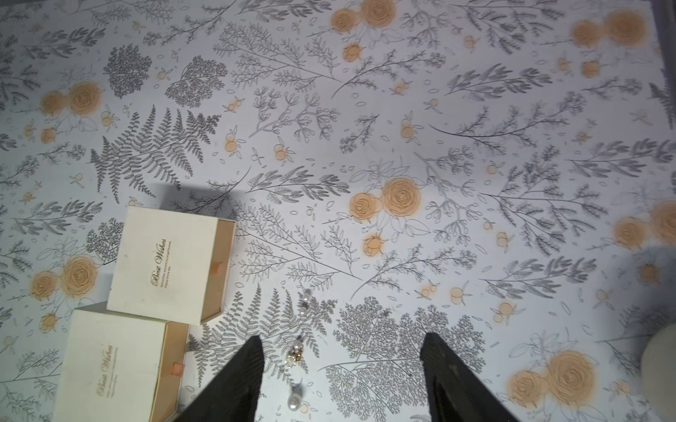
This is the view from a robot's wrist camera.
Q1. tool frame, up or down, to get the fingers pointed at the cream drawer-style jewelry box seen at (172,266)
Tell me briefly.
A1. It's down.

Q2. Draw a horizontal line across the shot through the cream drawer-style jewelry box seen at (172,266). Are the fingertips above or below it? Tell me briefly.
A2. In the shot, the fingertips are below the cream drawer-style jewelry box seen at (172,266).

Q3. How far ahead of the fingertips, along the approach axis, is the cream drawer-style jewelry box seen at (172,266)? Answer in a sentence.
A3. The forward distance from the fingertips along the approach axis to the cream drawer-style jewelry box seen at (172,266) is 11.1cm.

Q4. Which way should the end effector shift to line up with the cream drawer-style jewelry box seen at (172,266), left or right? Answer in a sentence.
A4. To reach the cream drawer-style jewelry box seen at (172,266), the hand has to go left.

